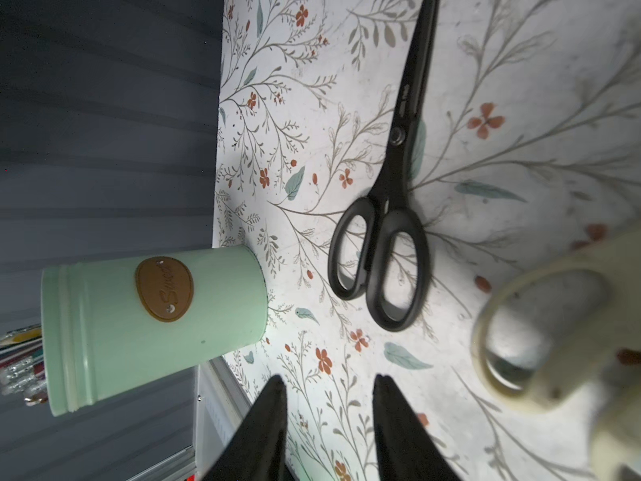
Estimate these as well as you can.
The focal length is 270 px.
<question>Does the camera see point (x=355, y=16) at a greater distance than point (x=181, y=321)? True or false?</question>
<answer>False</answer>
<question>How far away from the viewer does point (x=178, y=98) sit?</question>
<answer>34.7 cm</answer>
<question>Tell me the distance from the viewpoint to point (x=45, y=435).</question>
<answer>37.7 cm</answer>
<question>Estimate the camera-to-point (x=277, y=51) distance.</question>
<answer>23.1 cm</answer>
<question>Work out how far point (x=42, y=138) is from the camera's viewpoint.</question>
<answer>28.5 cm</answer>
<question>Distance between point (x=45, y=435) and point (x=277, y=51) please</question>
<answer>53.1 cm</answer>
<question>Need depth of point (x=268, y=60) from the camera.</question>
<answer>24.3 cm</answer>
